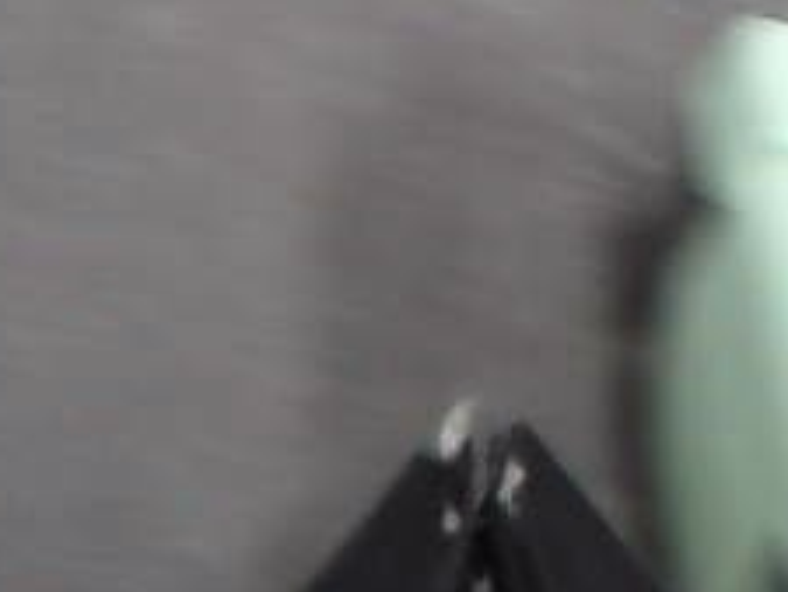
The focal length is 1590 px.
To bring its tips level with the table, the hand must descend 5.0 inches.
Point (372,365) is 0.0 inches above the table.
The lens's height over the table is 8.4 inches.
